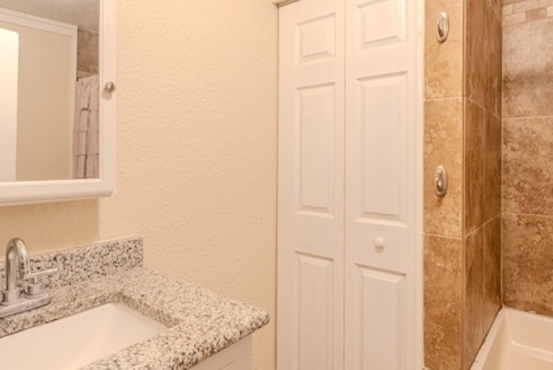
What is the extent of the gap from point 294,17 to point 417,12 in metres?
0.61

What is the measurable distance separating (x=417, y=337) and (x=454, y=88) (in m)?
0.92

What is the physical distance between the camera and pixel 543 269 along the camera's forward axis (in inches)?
68.6

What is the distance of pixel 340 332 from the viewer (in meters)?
1.68

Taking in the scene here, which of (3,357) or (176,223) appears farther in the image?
(176,223)

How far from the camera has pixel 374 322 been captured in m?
1.58

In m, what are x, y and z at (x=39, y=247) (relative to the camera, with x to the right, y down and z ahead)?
(-0.67, 0.18, 1.07)

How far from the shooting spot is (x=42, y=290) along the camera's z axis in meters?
0.99

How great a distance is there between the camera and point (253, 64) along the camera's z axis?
69.1 inches

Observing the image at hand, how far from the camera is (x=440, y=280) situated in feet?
4.33

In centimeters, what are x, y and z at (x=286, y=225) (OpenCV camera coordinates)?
(5, 20, 187)

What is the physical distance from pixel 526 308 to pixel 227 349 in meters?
1.61

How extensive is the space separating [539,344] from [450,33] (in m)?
1.43

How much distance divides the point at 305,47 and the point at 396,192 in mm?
795

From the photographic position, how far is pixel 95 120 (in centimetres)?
111

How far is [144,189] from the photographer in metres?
1.34

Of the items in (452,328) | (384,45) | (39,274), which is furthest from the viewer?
(384,45)

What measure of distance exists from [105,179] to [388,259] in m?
1.08

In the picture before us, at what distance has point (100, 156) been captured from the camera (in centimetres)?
111

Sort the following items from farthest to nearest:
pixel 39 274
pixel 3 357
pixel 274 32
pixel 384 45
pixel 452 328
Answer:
1. pixel 274 32
2. pixel 384 45
3. pixel 452 328
4. pixel 39 274
5. pixel 3 357

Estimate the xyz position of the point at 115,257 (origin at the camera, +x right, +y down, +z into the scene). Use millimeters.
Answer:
(-521, 236, 1225)

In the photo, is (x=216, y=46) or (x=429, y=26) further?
(x=216, y=46)
